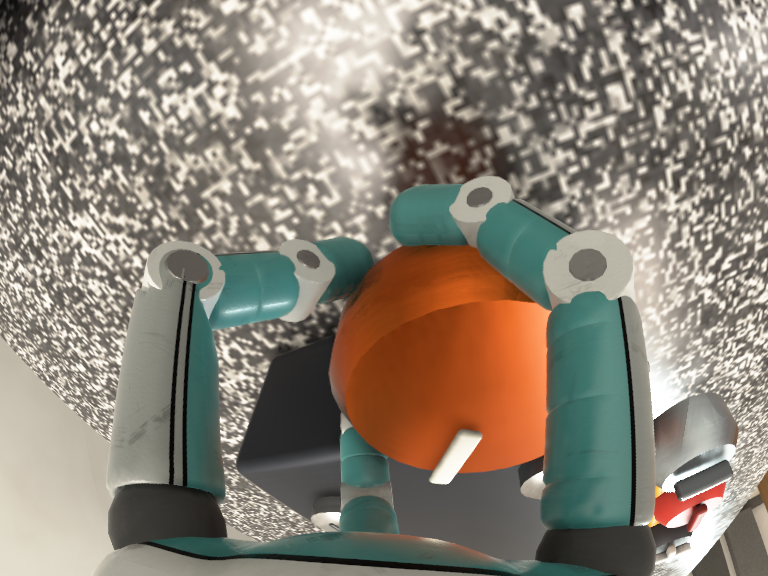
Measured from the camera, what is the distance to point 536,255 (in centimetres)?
7.4

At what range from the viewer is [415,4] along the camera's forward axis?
5.89 inches

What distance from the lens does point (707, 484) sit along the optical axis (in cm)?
12.0

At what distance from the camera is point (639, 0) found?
13.1cm

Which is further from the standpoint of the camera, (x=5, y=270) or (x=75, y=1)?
(x=5, y=270)

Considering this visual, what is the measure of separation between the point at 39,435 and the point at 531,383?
121.6 cm

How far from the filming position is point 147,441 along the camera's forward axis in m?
0.05

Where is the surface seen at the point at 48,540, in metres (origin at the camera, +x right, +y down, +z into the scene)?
(-0.870, 0.654, 0.617)

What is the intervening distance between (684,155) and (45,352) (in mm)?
586

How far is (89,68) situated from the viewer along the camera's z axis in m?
0.17

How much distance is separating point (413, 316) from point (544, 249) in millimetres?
34

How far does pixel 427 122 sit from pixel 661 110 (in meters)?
0.13

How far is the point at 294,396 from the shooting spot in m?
0.23

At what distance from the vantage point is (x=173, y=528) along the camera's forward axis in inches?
1.64

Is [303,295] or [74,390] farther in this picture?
[74,390]

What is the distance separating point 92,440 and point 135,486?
4.090 ft

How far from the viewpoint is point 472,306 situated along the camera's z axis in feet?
0.29

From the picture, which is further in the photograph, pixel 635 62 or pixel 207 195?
pixel 207 195

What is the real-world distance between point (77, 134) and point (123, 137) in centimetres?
4.1

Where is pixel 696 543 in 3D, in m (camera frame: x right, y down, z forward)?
(0.790, 0.646, 0.634)

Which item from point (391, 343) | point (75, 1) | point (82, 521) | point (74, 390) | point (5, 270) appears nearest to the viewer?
point (391, 343)

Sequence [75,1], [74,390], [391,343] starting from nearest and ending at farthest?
[391,343]
[75,1]
[74,390]

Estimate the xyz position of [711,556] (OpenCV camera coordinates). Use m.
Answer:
(3.397, 2.785, 2.437)
